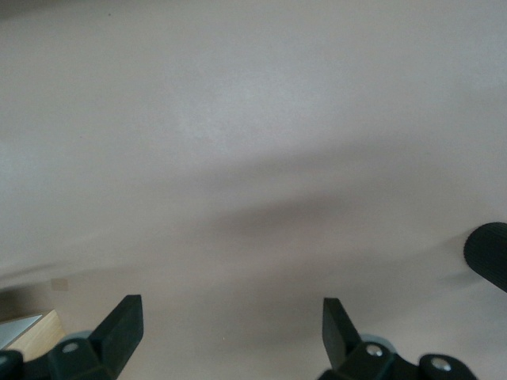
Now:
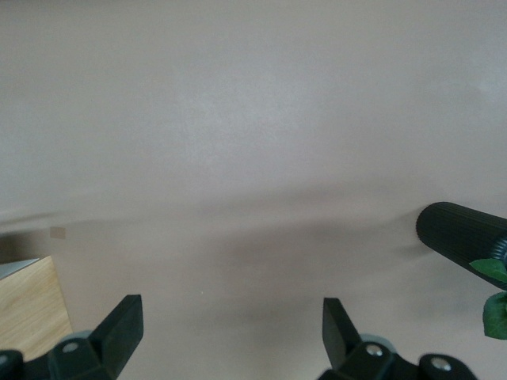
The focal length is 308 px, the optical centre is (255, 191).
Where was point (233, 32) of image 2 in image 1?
[236, 45]
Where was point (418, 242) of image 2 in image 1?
[467, 269]
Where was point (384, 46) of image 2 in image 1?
[418, 46]
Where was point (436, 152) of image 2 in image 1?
[484, 166]
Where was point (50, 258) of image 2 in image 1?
[54, 312]
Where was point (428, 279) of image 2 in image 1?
[480, 310]
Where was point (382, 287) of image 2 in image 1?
[425, 321]
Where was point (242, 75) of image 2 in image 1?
[250, 95]
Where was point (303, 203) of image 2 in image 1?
[330, 235]
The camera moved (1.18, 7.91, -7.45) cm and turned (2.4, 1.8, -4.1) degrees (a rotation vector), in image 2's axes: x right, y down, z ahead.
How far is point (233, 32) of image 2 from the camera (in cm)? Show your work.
Same point in image 1: (236, 45)
Lens distortion: small
With the camera's turn undone = (236, 45) rotated by (-2.4, -1.8, 4.1) degrees = (237, 59)
Shift in y = 59 - 32 = 27 px
Pixels from centre = 59 - 191 = -132 px
Depth = (focal length × move down - pixels from centre × move ahead) / shift = (308 × 7.91 - (-132) × (-7.45)) / 27 = (2436.28 - 983.4) / 27 = 1452.88 / 27 = 53.8 cm
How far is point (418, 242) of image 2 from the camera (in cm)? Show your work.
Same point in image 1: (467, 269)
Lens distortion: small
With the camera's turn undone = (467, 269) rotated by (-2.4, -1.8, 4.1) degrees = (449, 296)
Shift in y = 296 - 242 = 54 px
Pixels from centre = 296 - 191 = 105 px
Depth = (focal length × move down - pixels from centre × move ahead) / shift = (308 × 7.91 - 105 × (-7.45)) / 54 = (2436.28 - (-782.25)) / 54 = 3218.53 / 54 = 59.6 cm
